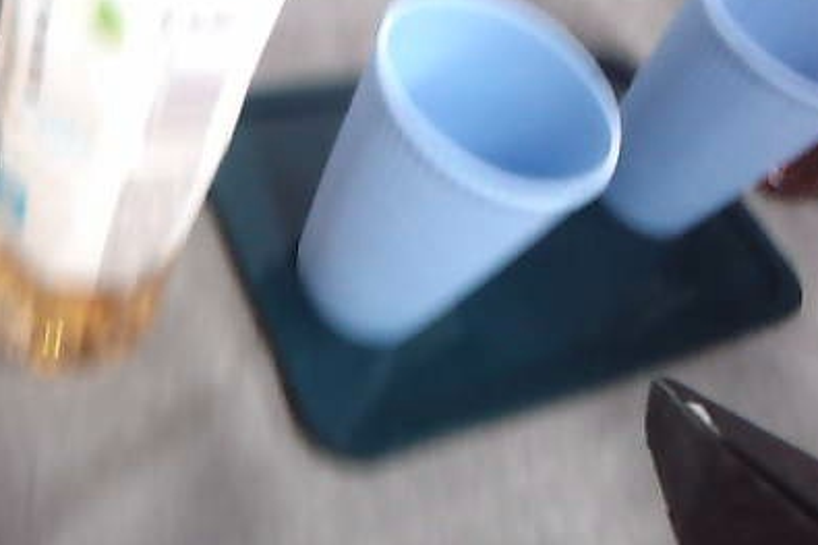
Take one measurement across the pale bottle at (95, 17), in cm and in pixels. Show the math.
Real span ≈ 6.1 cm
Opposite edges: (2, 5), (265, 39)
Span in the image = √((265 - 2)² + (39 - 5)²) = 265 px
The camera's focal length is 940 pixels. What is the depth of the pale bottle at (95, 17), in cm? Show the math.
Distance = focal length × real span / span in the image = 940 × 6.1 / 265 = 21.6 cm
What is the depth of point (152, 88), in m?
0.213
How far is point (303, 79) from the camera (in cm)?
44.2
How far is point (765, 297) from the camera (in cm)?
45.2
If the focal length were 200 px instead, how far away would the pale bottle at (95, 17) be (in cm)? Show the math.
Distance = focal length × real span / span in the image = 200 × 6.1 / 265 = 4.6 cm
